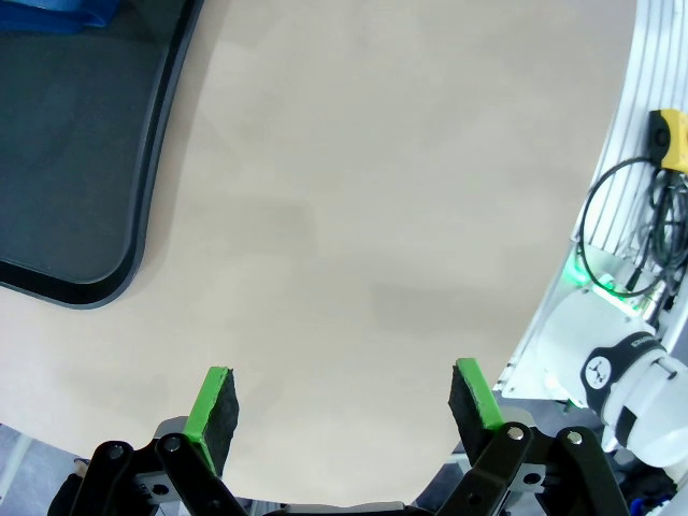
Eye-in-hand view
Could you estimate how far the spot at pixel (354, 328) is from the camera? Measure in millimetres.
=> approximately 278 millimetres
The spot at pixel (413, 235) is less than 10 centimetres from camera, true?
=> nope
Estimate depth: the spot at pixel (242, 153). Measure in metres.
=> approximately 0.222 metres
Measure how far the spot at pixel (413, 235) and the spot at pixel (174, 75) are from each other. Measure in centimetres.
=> approximately 18.1 centimetres
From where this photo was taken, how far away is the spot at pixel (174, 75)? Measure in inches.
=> approximately 7.3 inches
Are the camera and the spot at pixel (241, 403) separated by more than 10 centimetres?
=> yep
